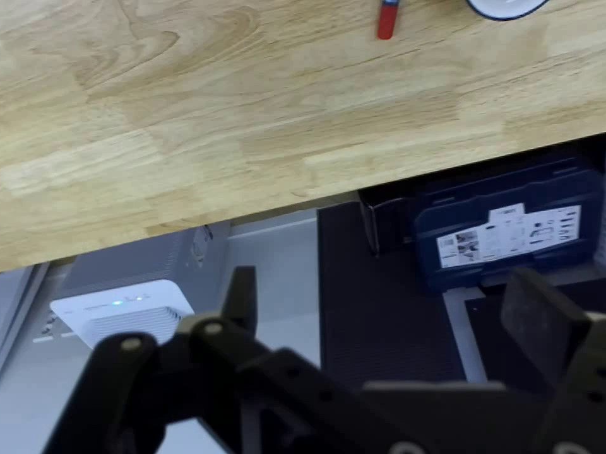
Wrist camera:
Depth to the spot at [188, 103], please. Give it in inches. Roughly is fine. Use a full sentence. The camera sees the spot at [188, 103] at a depth of 23 in.
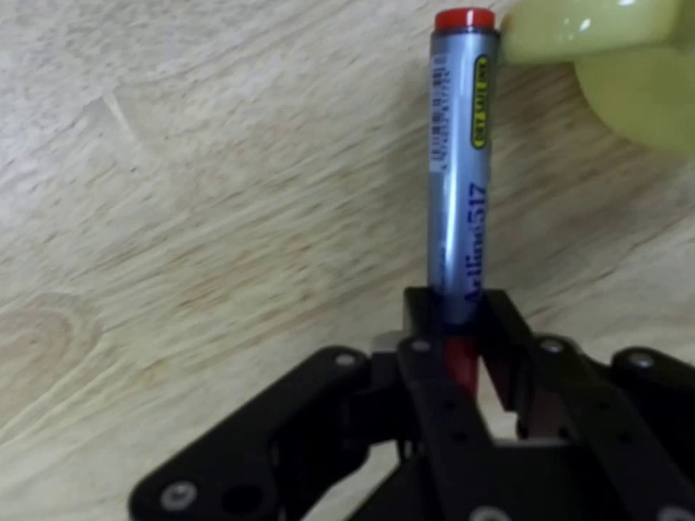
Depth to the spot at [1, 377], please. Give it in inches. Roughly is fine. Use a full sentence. The camera sees the spot at [1, 377] at a depth of 9 in.
